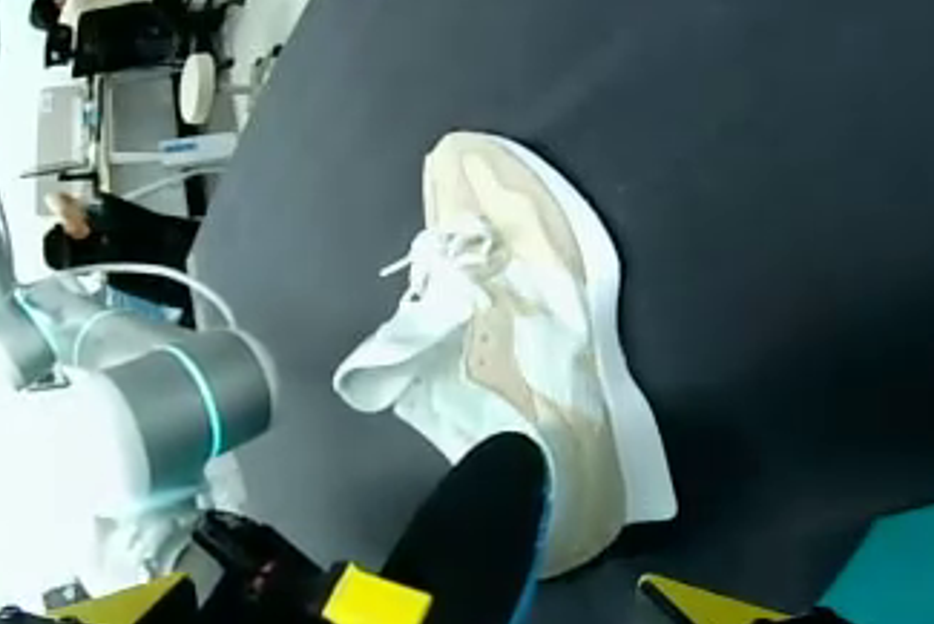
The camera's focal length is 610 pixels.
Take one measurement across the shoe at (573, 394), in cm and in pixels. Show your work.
True size: about 20.1 cm
Endpoints: (412, 252), (671, 480)
Size in pixels = sqrt((671 - 412)^2 + (480 - 252)^2) = 345 px
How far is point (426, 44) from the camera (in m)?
0.468
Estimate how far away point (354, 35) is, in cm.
56.0
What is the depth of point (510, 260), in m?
0.335
